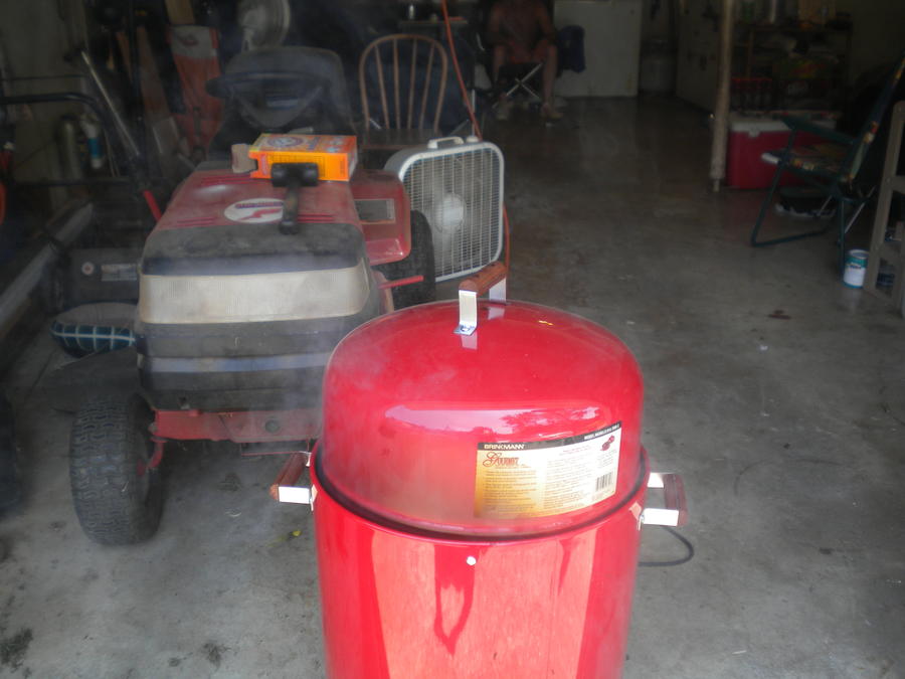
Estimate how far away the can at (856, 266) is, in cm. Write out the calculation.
Edge pixels: (858, 248), (851, 288)
Real size ≈ 15.8 cm
Size in the image = sqrt((858 - 851)^2 + (288 - 248)^2) = 41 px
Focal length ≈ 920 px
Distance = focal length * real size / size in the image = 920 * 15.8 / 41 = 354.5 cm
